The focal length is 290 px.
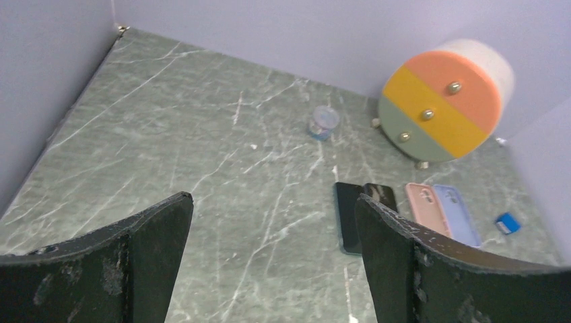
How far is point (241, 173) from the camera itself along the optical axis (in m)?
0.538

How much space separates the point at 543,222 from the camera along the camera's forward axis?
754 millimetres

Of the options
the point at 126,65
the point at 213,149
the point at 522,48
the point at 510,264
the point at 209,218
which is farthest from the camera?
the point at 522,48

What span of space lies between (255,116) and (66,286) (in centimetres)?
58.5

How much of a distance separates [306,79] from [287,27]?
0.145m

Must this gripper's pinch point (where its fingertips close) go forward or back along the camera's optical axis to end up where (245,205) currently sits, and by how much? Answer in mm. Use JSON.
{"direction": "forward", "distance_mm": 356}

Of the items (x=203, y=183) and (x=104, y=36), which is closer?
(x=203, y=183)

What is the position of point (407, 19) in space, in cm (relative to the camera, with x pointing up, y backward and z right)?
(32.4, -65.0, 27.6)

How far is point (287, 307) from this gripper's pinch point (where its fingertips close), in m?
0.344

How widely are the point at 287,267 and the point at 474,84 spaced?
47.7 centimetres

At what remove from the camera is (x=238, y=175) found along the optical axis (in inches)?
21.01

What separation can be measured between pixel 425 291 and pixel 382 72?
2.528ft

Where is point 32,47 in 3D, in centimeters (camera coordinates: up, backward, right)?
(16.3, -40.5, -35.5)

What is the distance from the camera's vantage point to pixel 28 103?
0.419m

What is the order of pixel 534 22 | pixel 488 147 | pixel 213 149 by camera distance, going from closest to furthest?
pixel 213 149 → pixel 534 22 → pixel 488 147

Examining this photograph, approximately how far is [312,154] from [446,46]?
36.1 cm

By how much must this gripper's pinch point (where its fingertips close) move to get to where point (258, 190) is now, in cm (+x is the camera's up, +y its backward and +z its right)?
(-3.2, -38.0, -4.2)

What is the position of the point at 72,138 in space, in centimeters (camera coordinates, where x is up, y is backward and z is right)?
(4.1, -47.2, -34.9)

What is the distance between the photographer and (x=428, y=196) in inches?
26.11

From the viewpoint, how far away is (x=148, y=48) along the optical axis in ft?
2.126

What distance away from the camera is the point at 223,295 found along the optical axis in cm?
41.2

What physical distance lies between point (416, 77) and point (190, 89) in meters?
0.477

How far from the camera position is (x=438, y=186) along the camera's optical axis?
694mm

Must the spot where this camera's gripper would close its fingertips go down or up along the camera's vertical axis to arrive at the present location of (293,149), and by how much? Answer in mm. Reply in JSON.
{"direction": "up", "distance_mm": 46}

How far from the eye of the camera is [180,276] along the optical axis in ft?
1.342

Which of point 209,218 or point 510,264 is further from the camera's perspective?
point 209,218
